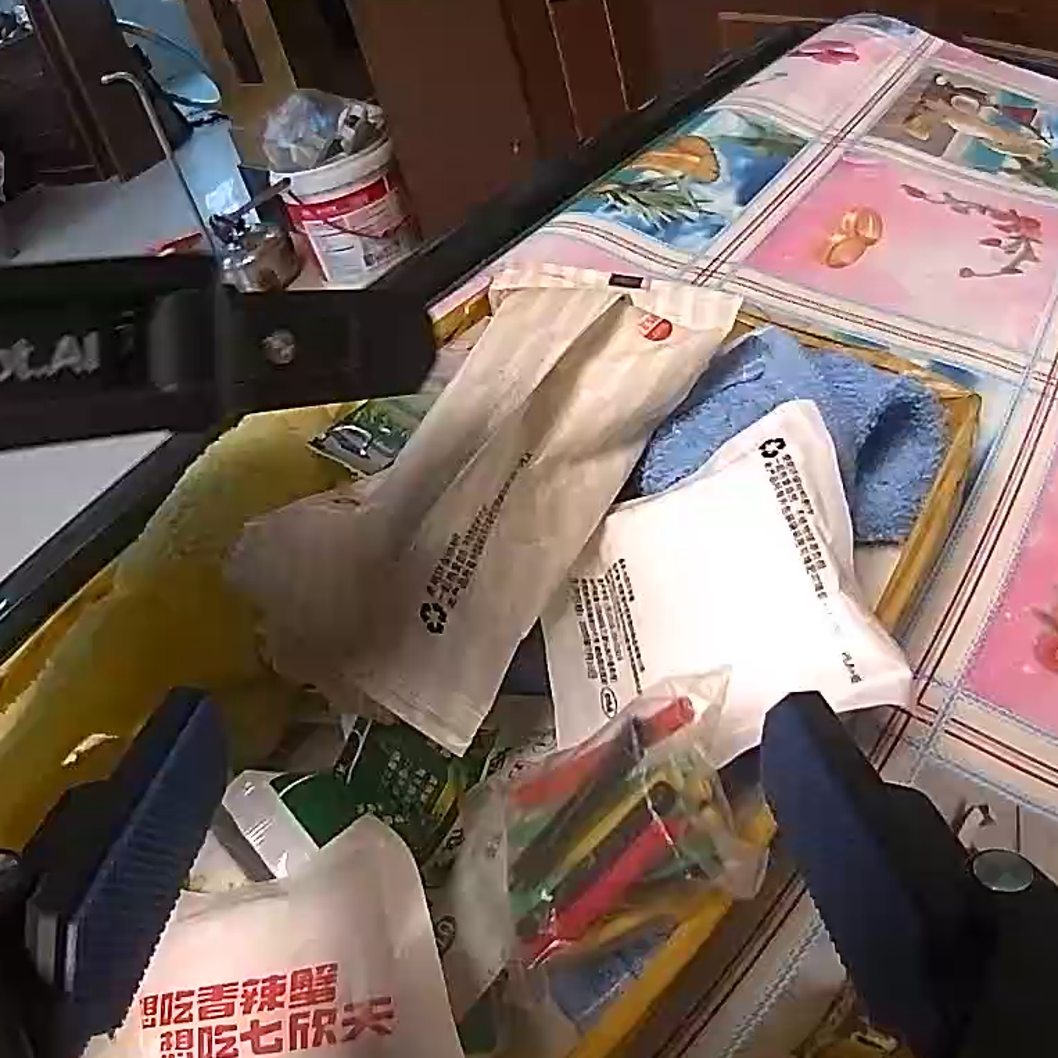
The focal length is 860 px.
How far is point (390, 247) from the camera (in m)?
1.97
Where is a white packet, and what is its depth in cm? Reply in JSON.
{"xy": [724, 570], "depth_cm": 17.0}
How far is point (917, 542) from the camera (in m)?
0.18
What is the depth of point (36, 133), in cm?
353.2
